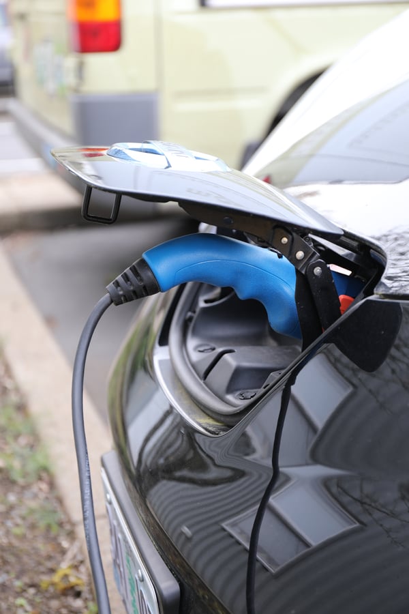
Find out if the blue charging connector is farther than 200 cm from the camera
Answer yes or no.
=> No.
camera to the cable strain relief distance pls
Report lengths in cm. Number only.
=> 118.7
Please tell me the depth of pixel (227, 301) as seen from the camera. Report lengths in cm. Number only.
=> 142.8
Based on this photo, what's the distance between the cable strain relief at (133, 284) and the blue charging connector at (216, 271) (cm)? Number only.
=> 8.5
